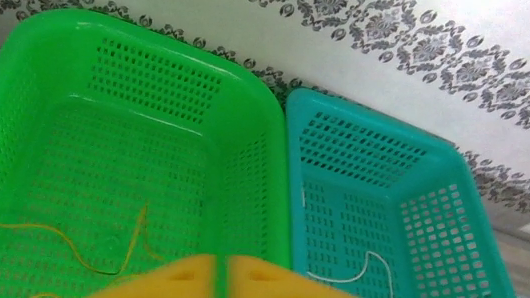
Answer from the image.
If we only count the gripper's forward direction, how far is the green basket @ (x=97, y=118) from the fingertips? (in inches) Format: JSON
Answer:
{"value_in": 12.4}
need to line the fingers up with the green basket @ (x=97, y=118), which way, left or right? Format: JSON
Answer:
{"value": "left"}
